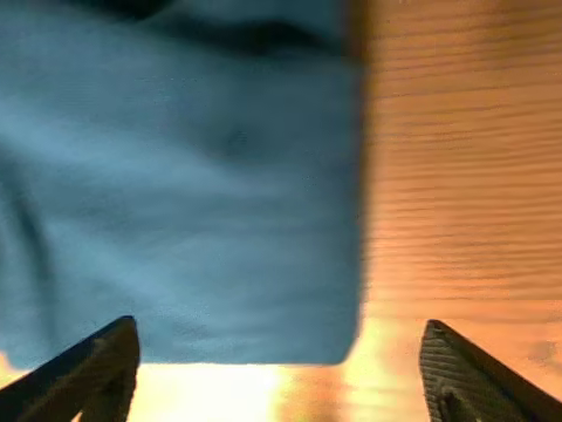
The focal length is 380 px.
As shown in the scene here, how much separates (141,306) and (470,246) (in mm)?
185

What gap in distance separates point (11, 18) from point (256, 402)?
26.3 cm

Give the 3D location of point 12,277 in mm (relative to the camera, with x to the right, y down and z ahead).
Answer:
(-151, 37, 211)

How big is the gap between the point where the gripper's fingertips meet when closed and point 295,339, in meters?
0.14

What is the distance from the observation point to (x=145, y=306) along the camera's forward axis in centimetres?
22.6

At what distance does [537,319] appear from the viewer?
206mm

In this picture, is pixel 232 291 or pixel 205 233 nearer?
pixel 205 233

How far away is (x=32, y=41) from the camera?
0.15 m

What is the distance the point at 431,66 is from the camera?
0.473 ft

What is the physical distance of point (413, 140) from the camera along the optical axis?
0.16 meters

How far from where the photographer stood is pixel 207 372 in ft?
0.85

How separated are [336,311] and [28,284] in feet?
0.57

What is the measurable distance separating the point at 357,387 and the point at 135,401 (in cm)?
16.8

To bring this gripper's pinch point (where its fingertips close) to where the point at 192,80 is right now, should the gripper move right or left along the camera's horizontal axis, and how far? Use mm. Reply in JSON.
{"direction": "left", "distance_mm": 36}

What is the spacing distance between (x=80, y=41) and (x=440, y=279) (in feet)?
0.65

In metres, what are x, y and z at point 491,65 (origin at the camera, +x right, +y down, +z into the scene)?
(0.079, -0.055, 0.142)

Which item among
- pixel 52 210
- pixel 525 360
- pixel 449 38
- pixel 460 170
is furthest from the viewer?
pixel 525 360

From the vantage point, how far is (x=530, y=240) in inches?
7.10

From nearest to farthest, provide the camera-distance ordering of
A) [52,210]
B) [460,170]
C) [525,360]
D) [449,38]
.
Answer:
1. [449,38]
2. [460,170]
3. [52,210]
4. [525,360]

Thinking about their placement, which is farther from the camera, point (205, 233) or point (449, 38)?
point (205, 233)

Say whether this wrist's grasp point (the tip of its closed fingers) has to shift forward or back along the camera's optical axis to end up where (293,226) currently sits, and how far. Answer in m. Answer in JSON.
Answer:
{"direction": "forward", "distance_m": 0.095}

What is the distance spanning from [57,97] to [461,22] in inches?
6.41

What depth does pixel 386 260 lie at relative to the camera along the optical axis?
0.20 m

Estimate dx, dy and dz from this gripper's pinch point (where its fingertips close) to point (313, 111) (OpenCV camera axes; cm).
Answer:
(1.4, -7.6, 6.3)

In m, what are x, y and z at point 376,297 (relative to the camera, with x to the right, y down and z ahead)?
(0.052, 0.047, 0.209)

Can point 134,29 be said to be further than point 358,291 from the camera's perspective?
No

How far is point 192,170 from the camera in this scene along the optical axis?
0.17 m
